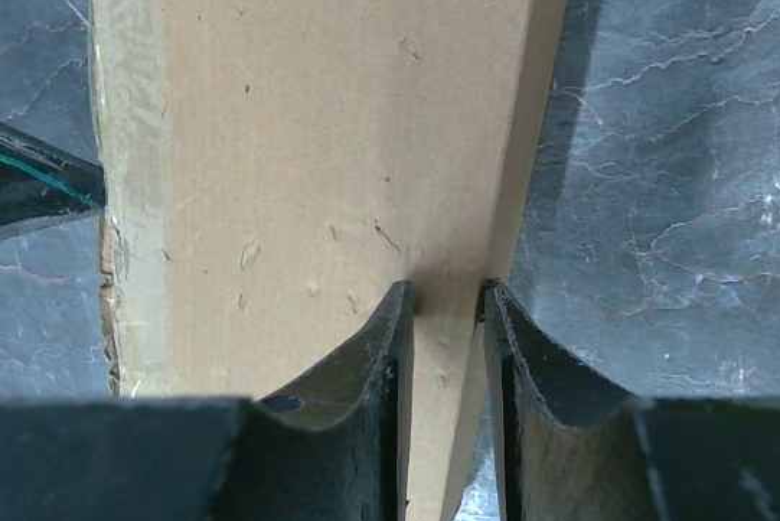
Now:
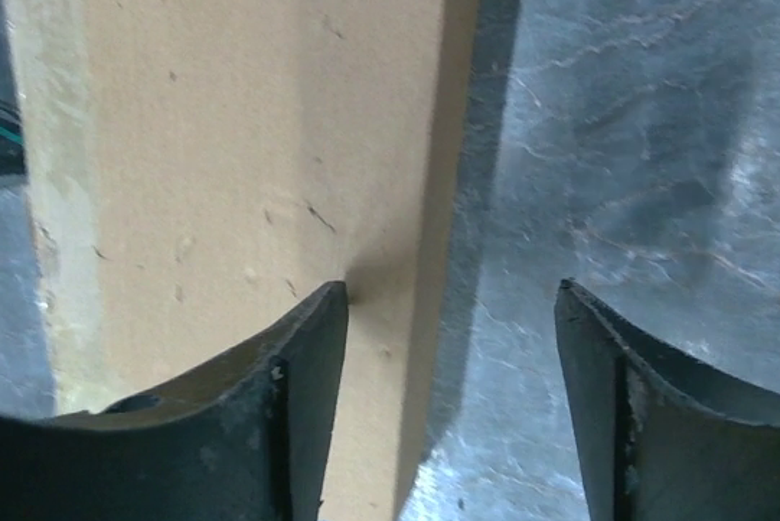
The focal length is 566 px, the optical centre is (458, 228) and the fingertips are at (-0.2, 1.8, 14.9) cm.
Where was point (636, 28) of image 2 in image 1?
[705, 42]
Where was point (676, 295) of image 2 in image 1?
[748, 320]
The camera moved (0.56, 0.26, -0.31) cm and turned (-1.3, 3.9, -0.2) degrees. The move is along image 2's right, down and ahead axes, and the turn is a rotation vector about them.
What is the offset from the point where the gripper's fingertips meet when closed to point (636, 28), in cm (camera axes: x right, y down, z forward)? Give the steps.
Match in image 1: (705, 42)
Lens distortion: small
Corrected for the turn = (705, 42) rotated by (1.3, -3.9, 0.2) degrees = (663, 34)
Disparity in x = 663 - 636 = 27 px
Pixels from centre = 663 - 458 = 205 px
Depth = (focal length × move right - pixels from centre × move ahead) / disparity = (566 × 0.56 - 205 × (-0.31)) / 27 = (316.96 - (-63.55)) / 27 = 380.51 / 27 = 14.1 cm
Right of the camera = (x - centre x) × depth / focal length = (636 - 458) × 14.1 / 566 = 4.4 cm
Down from the camera = (y - centre y) × depth / focal length = (28 - 228) × 14.1 / 566 = -5.0 cm
From the fingertips = (right, down, depth) - fingertips = (4.4, -5.0, 14.1) - (-0.2, 1.8, 14.9) = (4.6, -6.8, -0.8) cm
Between the fingers? no
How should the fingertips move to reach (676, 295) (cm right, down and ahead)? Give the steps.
Match in image 1: (748, 320)
Lens distortion: small
Corrected for the turn = (748, 320) rotated by (1.3, -3.9, 0.2) degrees = (700, 305)
Disparity in x = 700 - 676 = 24 px
Pixels from centre = 700 - 458 = 242 px
Depth = (focal length × move right - pixels from centre × move ahead) / disparity = (566 × 0.56 - 242 × (-0.31)) / 24 = (316.96 - (-75.02)) / 24 = 391.98 / 24 = 16.3 cm
Right of the camera = (x - centre x) × depth / focal length = (676 - 458) × 16.3 / 566 = 6.3 cm
Down from the camera = (y - centre y) × depth / focal length = (295 - 228) × 16.3 / 566 = 1.9 cm
From the fingertips = (right, down, depth) - fingertips = (6.3, 1.9, 16.3) - (-0.2, 1.8, 14.9) = (6.5, 0.1, 1.4) cm
Between the fingers? no
